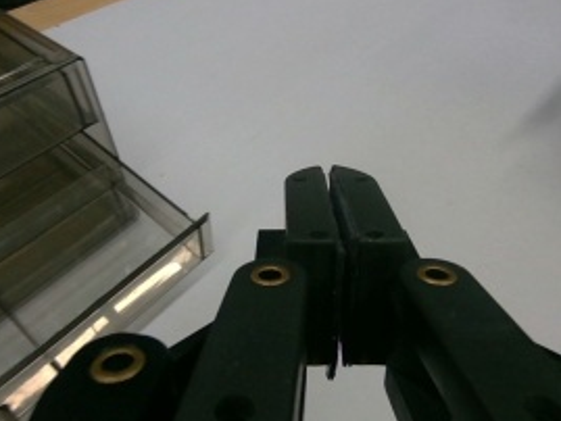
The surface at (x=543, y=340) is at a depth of 220 millimeters.
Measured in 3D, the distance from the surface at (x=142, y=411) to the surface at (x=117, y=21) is 436 millimeters.
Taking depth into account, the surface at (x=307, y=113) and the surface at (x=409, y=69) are 103 millimeters apart.
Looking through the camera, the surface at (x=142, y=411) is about 55 millimeters away.
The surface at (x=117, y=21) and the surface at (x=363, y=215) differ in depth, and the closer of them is the surface at (x=363, y=215).
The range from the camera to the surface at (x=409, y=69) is 371 millimeters.
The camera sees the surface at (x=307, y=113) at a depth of 335 millimeters.
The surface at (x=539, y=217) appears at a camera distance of 270 millimeters.
